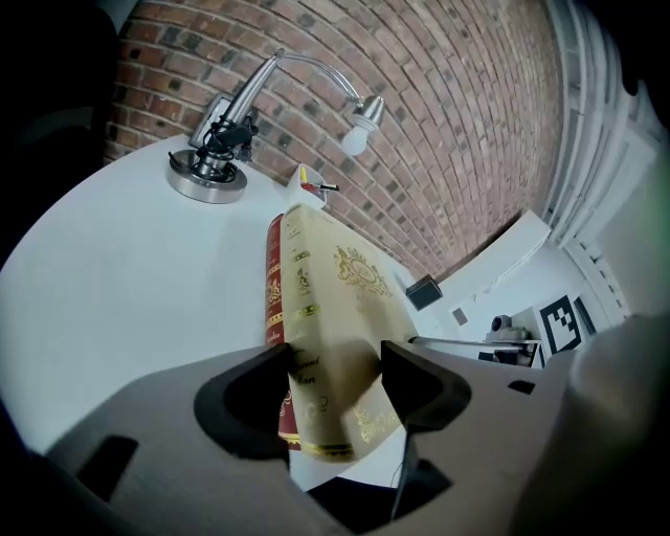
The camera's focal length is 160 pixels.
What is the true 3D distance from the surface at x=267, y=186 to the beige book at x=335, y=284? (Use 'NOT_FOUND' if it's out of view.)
About 15.1 inches, straight-line.
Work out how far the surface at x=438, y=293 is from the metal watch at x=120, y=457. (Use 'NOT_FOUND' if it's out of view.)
NOT_FOUND
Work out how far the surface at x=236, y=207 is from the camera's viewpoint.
9.4 inches.
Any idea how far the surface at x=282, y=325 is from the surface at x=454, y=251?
Roughly 52.4 inches.
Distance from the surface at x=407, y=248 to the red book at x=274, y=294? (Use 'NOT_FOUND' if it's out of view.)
Close to 33.8 inches.
